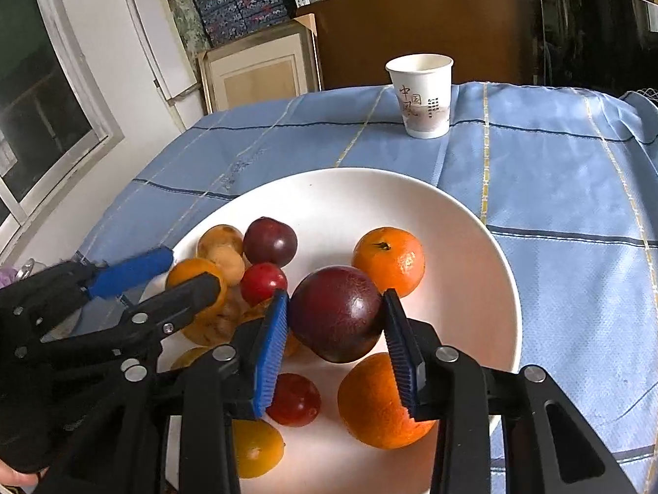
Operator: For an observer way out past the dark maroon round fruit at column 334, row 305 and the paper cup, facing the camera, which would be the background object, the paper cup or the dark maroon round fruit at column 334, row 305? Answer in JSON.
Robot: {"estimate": "the dark maroon round fruit"}
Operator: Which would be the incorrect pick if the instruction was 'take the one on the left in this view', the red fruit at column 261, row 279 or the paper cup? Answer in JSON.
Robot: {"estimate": "the paper cup"}
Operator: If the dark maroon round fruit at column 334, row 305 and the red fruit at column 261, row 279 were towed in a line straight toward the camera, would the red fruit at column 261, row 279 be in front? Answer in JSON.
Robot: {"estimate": "no"}
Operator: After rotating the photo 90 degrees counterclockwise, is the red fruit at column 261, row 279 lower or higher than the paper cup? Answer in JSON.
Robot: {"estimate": "lower"}
